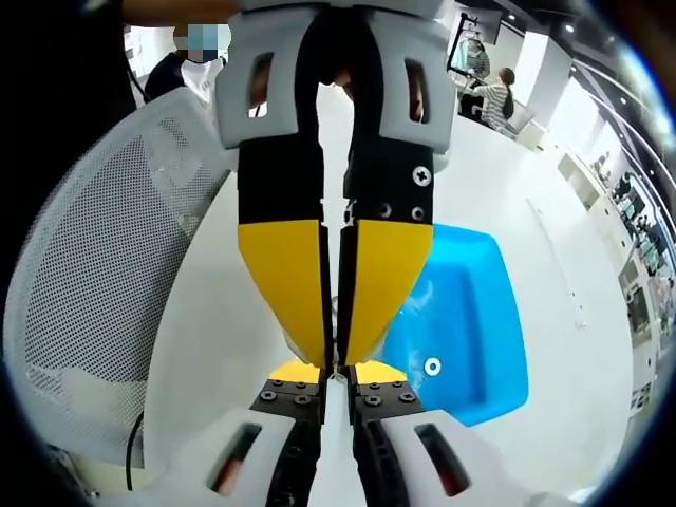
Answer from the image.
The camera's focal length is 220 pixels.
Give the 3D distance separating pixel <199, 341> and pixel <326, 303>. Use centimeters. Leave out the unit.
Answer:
16.6
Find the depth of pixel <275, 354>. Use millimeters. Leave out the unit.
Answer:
164
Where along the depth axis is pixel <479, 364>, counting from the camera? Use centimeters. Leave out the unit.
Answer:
16.6
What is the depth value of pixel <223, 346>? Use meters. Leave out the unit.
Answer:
0.160
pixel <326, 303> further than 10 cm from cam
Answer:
no
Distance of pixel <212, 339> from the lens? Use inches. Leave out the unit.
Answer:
6.4
